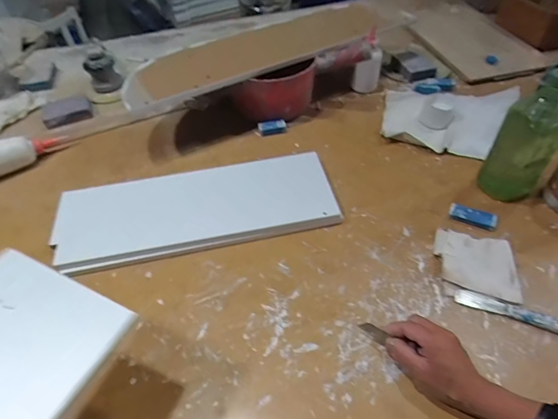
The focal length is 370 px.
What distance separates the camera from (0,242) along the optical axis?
612 mm

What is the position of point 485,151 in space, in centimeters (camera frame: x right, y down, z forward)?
(40.7, -11.4, 73.7)

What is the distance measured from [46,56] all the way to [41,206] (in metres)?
0.564

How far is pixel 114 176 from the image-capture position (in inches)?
28.52

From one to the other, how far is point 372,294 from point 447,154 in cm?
34.4

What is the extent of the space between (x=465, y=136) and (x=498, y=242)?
0.905ft

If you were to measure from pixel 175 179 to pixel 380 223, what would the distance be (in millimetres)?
347

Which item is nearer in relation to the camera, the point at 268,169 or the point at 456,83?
the point at 268,169

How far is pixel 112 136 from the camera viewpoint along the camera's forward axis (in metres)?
0.808

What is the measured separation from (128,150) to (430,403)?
2.266ft

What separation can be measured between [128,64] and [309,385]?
0.907 m

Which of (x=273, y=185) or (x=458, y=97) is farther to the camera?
(x=458, y=97)

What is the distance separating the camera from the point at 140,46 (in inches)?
41.55

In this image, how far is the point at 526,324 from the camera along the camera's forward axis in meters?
0.489

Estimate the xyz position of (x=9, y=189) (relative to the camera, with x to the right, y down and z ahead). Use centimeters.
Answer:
(-50.0, -3.8, 69.2)

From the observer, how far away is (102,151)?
77.3 centimetres

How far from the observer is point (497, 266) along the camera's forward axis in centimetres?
54.1

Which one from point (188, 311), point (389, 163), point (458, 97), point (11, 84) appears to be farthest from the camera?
point (11, 84)

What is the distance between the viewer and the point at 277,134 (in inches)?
30.60

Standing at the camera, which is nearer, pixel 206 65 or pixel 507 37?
pixel 206 65

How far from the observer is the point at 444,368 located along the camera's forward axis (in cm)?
40.6

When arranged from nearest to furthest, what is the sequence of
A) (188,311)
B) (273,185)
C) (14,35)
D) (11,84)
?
1. (188,311)
2. (273,185)
3. (11,84)
4. (14,35)

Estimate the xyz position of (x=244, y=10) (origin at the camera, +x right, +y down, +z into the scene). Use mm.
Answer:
(-184, -1059, 1983)
